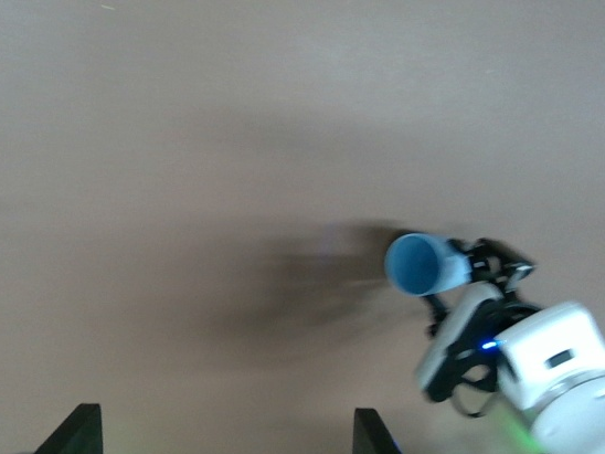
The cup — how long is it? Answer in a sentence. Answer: Measured along its longest side, the cup is about 10.5 cm.
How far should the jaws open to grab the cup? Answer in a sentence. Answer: The physical width of the cup comes out to 7.0 cm.
